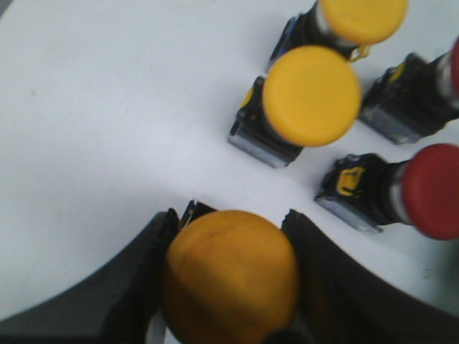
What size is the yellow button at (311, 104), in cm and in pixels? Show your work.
Physical size ≈ 3.9 cm
Edge pixels: (311, 46), (311, 145)
Size in pixels = 145 - 46 = 99 px
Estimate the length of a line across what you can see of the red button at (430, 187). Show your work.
Physical size ≈ 3.6 cm
Edge pixels: (430, 145), (430, 236)
Size in pixels = 236 - 145 = 91 px
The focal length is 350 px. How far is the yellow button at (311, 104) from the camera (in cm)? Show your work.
Depth = focal length · physical size / size in pixels = 350 · 3.9 / 99 = 13.8 cm
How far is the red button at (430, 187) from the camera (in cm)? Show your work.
Depth = focal length · physical size / size in pixels = 350 · 3.6 / 91 = 13.8 cm
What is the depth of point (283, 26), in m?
0.218
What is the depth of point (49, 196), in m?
0.184
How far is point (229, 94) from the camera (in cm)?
20.7
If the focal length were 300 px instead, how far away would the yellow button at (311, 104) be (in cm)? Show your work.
Depth = focal length · physical size / size in pixels = 300 · 3.9 / 99 = 11.8 cm
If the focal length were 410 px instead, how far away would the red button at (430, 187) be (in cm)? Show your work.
Depth = focal length · physical size / size in pixels = 410 · 3.6 / 91 = 16.2 cm
